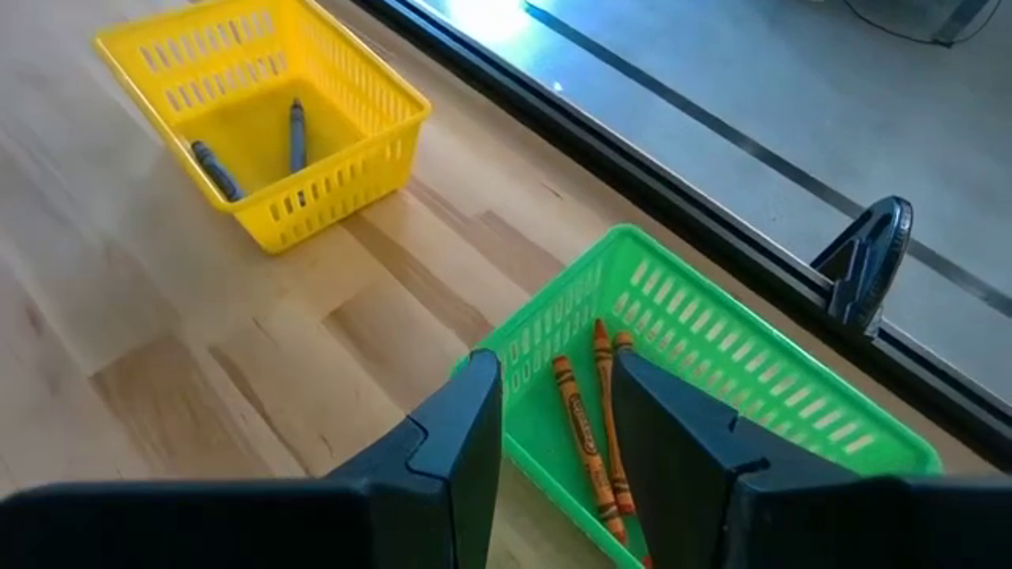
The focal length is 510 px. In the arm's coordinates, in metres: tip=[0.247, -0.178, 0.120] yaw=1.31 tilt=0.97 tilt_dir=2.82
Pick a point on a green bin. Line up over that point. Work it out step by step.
Green bin: at (743, 380)
Spot straight below the gripper: (527, 471)
Error right in the image ~ 0.101 m
Error up in the image ~ 0.048 m
Image right, in the arm's axes = (cos(yaw), sin(yaw)) = (cos(1.31), sin(1.31)) = (0.258, 0.966)
Image up, in the arm's axes = (-sin(yaw), cos(yaw)) = (-0.966, 0.258)
Move = error right * image right + error up * image up = 0.101 * (0.258, 0.966) + 0.048 * (-0.966, 0.258) = (-0.020, 0.110) m
Target = tip + move = (0.247, -0.178) + (-0.020, 0.110) = (0.227, -0.068) m
Length of the move = sqrt((-0.020)**2 + 0.110**2) = 0.112 m
Lined up already (within 0.02 m)? 0.112 >= 0.02, so no
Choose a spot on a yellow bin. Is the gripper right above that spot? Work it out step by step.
Yellow bin: at (260, 109)
Spot straight below the gripper: (527, 471)
Error right in the image ~ -0.165 m
Error up in the image ~ 0.229 m
Image right, in the arm's axes = (cos(yaw), sin(yaw)) = (cos(1.31), sin(1.31)) = (0.258, 0.966)
Image up, in the arm's axes = (-sin(yaw), cos(yaw)) = (-0.966, 0.258)
Move = error right * image right + error up * image up = -0.165 * (0.258, 0.966) + 0.229 * (-0.966, 0.258) = (-0.264, -0.100) m
Target = tip + move = (0.247, -0.178) + (-0.264, -0.100) = (-0.017, -0.278) m
Length of the move = sqrt((-0.264)**2 + (-0.100)**2) = 0.282 m
Lined up (within 0.02 m)? 0.282 >= 0.02, so no
